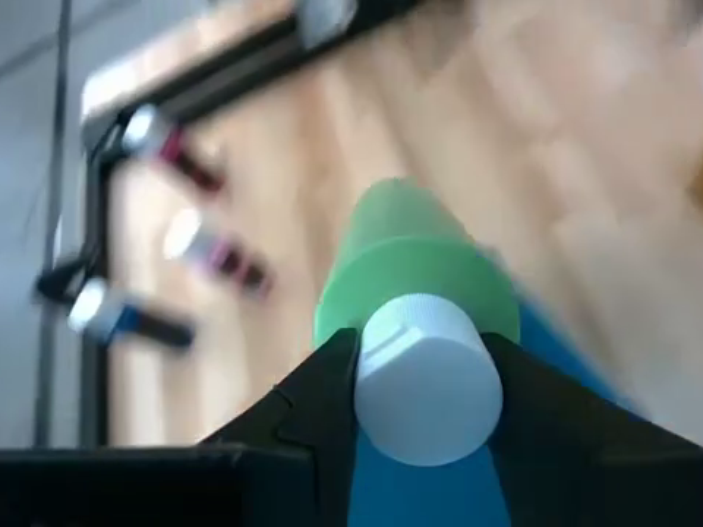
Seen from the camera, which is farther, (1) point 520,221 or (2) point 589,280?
(1) point 520,221

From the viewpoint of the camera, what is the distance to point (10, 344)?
1.85 metres

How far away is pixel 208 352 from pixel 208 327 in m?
0.02

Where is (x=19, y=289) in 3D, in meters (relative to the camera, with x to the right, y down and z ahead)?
(-1.328, 0.103, 1.949)

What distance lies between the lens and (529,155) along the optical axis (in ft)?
1.22

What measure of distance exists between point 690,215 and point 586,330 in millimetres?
107

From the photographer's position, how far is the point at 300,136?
476mm

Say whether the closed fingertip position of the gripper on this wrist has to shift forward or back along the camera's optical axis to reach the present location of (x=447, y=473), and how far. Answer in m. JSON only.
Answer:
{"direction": "forward", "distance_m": 0.198}

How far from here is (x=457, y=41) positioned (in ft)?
1.47

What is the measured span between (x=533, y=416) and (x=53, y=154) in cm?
261.2

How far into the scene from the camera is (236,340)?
0.41 m

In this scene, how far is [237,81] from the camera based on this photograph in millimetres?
519

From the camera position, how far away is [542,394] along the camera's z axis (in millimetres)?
73

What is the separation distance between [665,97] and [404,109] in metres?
0.21

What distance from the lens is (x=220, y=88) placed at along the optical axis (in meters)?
0.53

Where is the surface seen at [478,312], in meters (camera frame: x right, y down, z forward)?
(0.029, 0.011, 0.106)

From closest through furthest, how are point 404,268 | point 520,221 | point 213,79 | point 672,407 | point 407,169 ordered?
point 404,268
point 672,407
point 520,221
point 407,169
point 213,79

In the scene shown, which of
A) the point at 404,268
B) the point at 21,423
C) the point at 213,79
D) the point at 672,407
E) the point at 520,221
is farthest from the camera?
the point at 21,423

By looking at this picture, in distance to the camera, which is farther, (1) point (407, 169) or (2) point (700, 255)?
(1) point (407, 169)

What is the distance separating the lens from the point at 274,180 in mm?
467

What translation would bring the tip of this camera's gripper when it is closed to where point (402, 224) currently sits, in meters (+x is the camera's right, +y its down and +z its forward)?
(-0.003, -0.030, 0.010)

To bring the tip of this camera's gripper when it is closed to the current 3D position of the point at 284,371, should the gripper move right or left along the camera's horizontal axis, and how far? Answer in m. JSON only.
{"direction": "left", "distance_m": 0.069}

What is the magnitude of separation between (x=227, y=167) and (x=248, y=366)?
0.21 m

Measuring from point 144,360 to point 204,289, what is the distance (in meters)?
0.08

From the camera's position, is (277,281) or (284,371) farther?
(277,281)

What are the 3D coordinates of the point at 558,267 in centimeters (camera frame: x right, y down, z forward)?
(14.8, 0.3, 33.1)

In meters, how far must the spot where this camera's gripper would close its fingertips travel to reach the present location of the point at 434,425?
0.03
